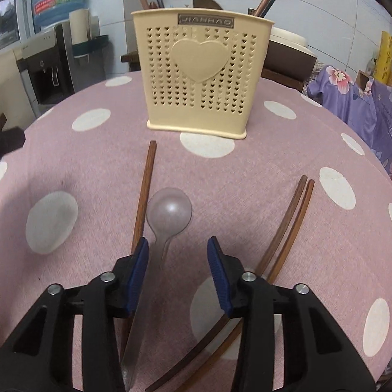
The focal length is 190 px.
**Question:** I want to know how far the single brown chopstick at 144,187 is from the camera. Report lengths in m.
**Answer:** 0.163 meters.

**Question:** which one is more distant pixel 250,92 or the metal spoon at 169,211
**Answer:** Pixel 250,92.

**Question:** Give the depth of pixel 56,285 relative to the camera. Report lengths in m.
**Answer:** 0.059 meters.

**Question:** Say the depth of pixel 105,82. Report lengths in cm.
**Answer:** 36.5 centimeters.

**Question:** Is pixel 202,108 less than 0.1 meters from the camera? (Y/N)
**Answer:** N.

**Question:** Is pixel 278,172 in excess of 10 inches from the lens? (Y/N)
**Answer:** N.

